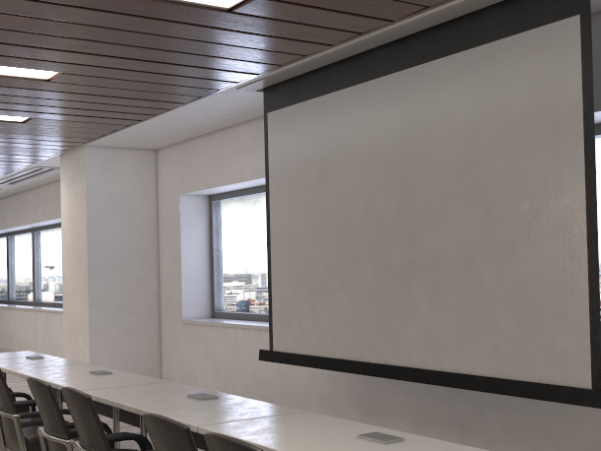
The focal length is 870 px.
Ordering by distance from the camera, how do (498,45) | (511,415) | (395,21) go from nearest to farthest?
(395,21), (498,45), (511,415)

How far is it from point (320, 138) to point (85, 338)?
482cm

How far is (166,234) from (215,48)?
6.45 metres

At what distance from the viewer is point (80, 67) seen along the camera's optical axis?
14.2 ft

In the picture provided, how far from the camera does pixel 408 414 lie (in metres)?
6.58

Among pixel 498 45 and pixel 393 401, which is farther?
pixel 393 401

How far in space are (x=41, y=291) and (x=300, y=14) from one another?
43.6 feet

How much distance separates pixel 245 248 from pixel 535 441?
468 cm

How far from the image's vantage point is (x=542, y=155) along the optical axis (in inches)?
185

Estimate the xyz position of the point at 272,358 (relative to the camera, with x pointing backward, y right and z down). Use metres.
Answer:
(-7.00, -0.22, 1.07)

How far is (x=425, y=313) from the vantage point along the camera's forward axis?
5.47 meters

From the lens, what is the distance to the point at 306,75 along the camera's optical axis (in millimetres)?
6634

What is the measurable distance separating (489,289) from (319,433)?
1.86m

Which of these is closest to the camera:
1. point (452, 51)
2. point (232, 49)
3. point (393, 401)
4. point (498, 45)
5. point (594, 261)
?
point (232, 49)

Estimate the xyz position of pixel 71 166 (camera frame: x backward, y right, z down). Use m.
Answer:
(-10.44, -2.71, -0.69)

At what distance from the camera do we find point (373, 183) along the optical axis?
5925 mm

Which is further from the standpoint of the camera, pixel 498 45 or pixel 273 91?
pixel 273 91

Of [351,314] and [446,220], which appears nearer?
[446,220]

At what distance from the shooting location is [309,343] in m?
6.57

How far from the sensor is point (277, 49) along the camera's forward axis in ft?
13.3

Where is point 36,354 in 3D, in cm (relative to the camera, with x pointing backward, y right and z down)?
(-746, -224, 110)

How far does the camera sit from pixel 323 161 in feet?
21.1

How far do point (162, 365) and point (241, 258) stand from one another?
5.90ft
